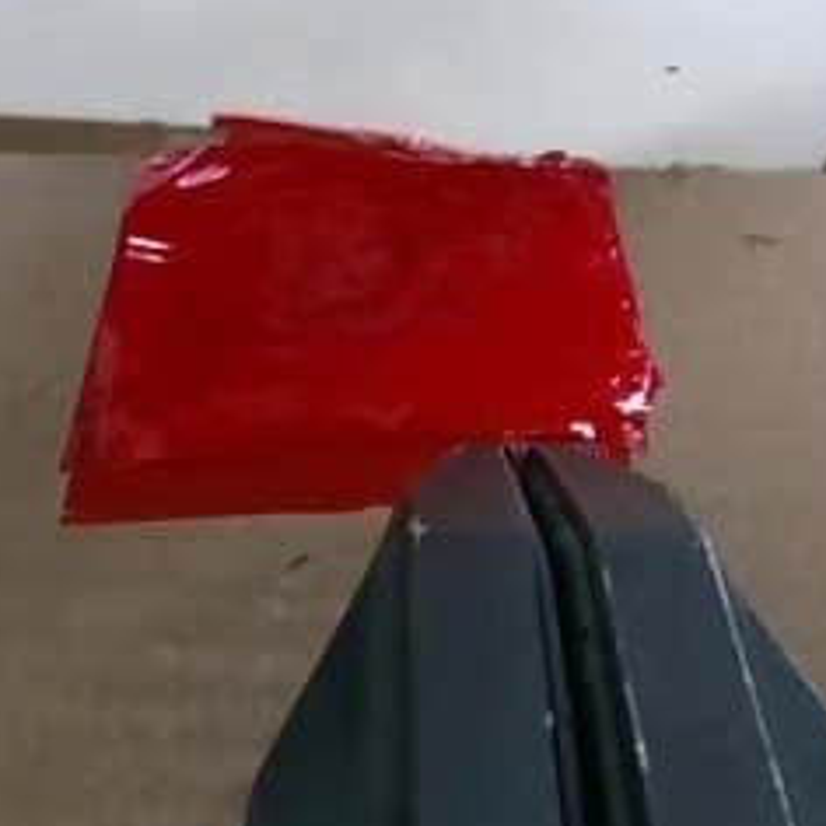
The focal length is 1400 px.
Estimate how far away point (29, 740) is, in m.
0.095
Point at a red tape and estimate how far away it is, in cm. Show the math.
Pixel: (355, 309)
Opposite edges: (97, 323), (635, 297)
Span in the image = √((635 − 97)² + (323 − 297)²) = 539 px
Physical span ≈ 4.6 cm
Distance = focal length × physical span / span in the image = 1400 × 4.6 / 539 = 11.9 cm
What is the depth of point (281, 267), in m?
0.122
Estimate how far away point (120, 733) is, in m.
0.095
